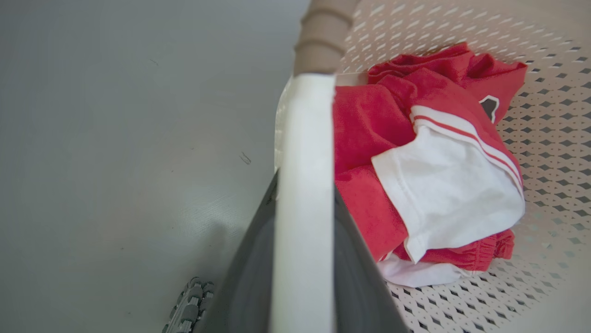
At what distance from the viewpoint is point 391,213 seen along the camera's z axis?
0.460ft

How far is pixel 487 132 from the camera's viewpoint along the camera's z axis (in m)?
0.16

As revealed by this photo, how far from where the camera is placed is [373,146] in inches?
5.49

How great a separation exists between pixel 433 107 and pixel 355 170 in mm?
64

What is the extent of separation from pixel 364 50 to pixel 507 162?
0.423 feet

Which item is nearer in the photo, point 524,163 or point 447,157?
point 447,157

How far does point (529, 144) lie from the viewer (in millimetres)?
198

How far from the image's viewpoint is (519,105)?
0.20 meters

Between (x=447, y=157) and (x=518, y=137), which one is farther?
(x=518, y=137)

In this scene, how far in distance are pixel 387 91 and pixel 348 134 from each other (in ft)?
0.12

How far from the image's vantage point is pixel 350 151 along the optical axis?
0.15m

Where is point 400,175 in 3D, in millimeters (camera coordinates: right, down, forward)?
(64, 10, 137)

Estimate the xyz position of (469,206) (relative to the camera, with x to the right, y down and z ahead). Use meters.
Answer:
(0.121, 0.033, 0.152)

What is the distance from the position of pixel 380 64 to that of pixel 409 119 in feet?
0.19

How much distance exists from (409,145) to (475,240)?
9.8cm

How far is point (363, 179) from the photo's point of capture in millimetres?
135

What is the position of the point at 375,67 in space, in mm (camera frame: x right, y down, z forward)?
(63, -71, 175)

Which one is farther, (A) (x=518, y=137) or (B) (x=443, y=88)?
(A) (x=518, y=137)

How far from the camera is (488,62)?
0.546 feet

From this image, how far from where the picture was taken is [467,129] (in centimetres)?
14.1

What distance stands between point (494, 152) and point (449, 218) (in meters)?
0.06
